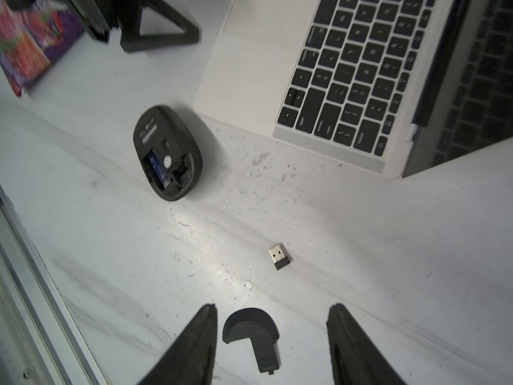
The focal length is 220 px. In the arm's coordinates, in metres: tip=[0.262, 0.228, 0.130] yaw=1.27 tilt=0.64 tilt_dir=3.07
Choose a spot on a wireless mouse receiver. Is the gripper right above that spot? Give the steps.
Wireless mouse receiver: at (280, 257)
Going straight down, the gripper lands at: (293, 269)
Offset right in the image ≈ -0.012 m
Offset up in the image ≈ 0.010 m
Image right, in the arm's axes = (cos(yaw), sin(yaw)) = (cos(1.27), sin(1.27)) = (0.296, 0.955)
Image up, in the arm's axes = (-sin(yaw), cos(yaw)) = (-0.955, 0.296)
Move = offset right · image right + offset up · image up = -0.012 · (0.296, 0.955) + 0.010 · (-0.955, 0.296) = (-0.013, -0.009) m
Target = tip + move = (0.262, 0.228) + (-0.013, -0.009) = (0.249, 0.219) m
Length of the move = √((-0.013)² + (-0.009)²) = 0.016 m
Lined up (within 0.02 m)? 0.016 < 0.02, so yes
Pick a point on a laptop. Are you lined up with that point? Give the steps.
Laptop: at (249, 66)
Going straight down, the gripper lands at: (293, 269)
Offset right in the image ≈ -0.047 m
Offset up in the image ≈ 0.199 m
Image right, in the arm's axes = (cos(yaw), sin(yaw)) = (cos(1.27), sin(1.27)) = (0.296, 0.955)
Image up, in the arm's axes = (-sin(yaw), cos(yaw)) = (-0.955, 0.296)
Move = offset right · image right + offset up · image up = -0.047 · (0.296, 0.955) + 0.199 · (-0.955, 0.296) = (-0.204, 0.014) m
Target = tip + move = (0.262, 0.228) + (-0.204, 0.014) = (0.058, 0.242) m
Length of the move = √((-0.204)² + 0.014²) = 0.204 m
Lined up (within 0.02 m)? 0.204 ≥ 0.02, so no
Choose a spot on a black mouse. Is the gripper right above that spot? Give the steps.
Black mouse: at (168, 153)
Going straight down, the gripper lands at: (293, 269)
Offset right in the image ≈ -0.122 m
Offset up in the image ≈ 0.103 m
Image right, in the arm's axes = (cos(yaw), sin(yaw)) = (cos(1.27), sin(1.27)) = (0.296, 0.955)
Image up, in the arm's axes = (-sin(yaw), cos(yaw)) = (-0.955, 0.296)
Move = offset right · image right + offset up · image up = -0.122 · (0.296, 0.955) + 0.103 · (-0.955, 0.296) = (-0.134, -0.086) m
Target = tip + move = (0.262, 0.228) + (-0.134, -0.086) = (0.128, 0.142) m
Length of the move = √((-0.134)² + (-0.086)²) = 0.159 m
Lined up (within 0.02 m)? 0.159 ≥ 0.02, so no
